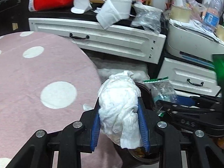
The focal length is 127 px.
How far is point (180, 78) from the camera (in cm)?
61.0
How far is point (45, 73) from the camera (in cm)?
25.0
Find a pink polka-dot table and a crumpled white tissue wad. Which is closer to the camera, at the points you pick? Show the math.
Pink polka-dot table: at (17, 97), depth ≈ 18.4 cm
Crumpled white tissue wad: at (120, 101), depth ≈ 10.2 cm
Depths: 10.2 < 18.4
Closer to the camera: crumpled white tissue wad
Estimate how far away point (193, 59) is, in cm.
52.3
